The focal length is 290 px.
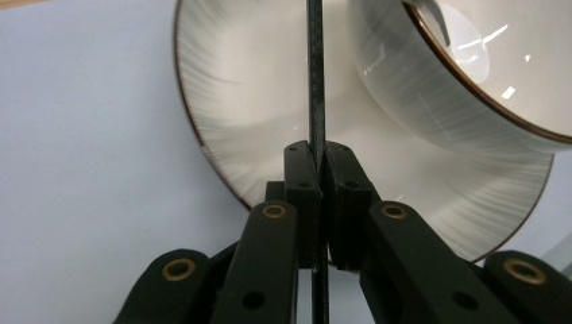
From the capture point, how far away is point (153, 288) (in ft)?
0.18

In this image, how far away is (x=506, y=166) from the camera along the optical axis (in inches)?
5.44

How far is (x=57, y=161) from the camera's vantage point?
11.7cm

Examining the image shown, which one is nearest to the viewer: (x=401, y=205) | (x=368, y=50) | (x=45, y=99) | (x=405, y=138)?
(x=401, y=205)

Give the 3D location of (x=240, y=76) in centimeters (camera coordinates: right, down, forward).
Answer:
(-2.0, -3.9, 13.2)

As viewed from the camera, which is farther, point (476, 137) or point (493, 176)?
point (493, 176)

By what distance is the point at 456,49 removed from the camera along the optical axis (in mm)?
151

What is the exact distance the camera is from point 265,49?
138 millimetres

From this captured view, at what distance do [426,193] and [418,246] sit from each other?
0.295 feet

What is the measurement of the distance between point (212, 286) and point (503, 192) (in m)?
0.14

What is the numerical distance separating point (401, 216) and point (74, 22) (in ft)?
0.51

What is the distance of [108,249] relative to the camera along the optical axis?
0.377 ft

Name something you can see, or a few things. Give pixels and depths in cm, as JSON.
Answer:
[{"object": "thin black chopstick", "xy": [315, 87], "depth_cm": 9.8}]

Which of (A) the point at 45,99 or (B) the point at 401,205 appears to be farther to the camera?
(A) the point at 45,99

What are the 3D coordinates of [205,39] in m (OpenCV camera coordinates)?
(-0.033, -0.050, 0.119)

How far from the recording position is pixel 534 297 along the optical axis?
0.05 metres

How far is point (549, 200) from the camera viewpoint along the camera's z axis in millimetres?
173
